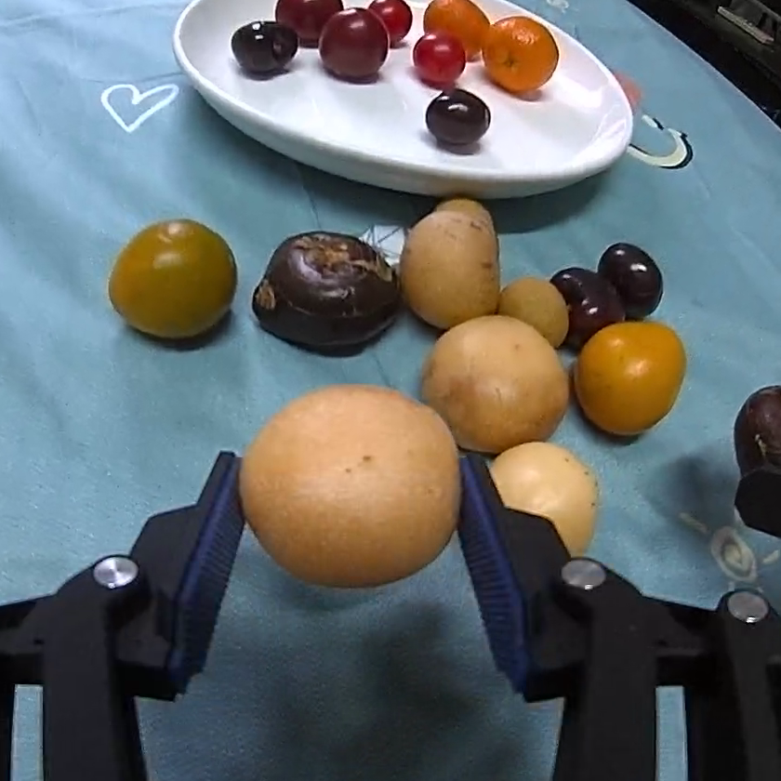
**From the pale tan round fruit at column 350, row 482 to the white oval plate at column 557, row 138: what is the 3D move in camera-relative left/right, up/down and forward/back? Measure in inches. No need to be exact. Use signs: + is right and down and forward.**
5, -5, 8

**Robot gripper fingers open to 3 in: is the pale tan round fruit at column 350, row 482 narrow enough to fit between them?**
Yes.

